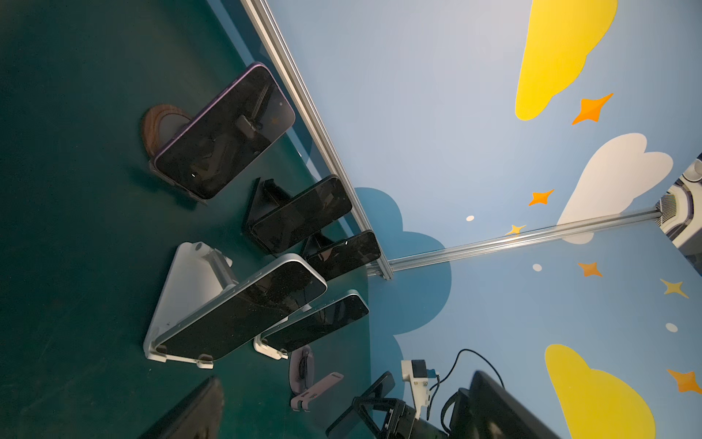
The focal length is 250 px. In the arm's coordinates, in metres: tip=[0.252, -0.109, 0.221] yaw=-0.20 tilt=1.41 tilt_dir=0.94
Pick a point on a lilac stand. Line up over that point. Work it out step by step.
Lilac stand: at (304, 375)
Going straight down, the gripper lands at: (46, 395)
Offset right in the image ≈ 0.313 m
Offset up in the image ≈ 0.052 m
Image right, in the arm's axes = (cos(yaw), sin(yaw)) = (cos(-0.20), sin(-0.20)) = (0.980, -0.199)
Image up, in the arm's axes = (-sin(yaw), cos(yaw)) = (0.199, 0.980)
Move = offset right × image right + offset up × image up = 0.313 × (0.980, -0.199) + 0.052 × (0.199, 0.980) = (0.317, -0.011) m
Target = tip + move = (0.252, -0.109) + (0.317, -0.011) = (0.569, -0.120) m
Distance to move = √(0.317² + (-0.011)²) = 0.317 m
Lined up before moving (within 0.02 m)? 0.317 ≥ 0.02, so no
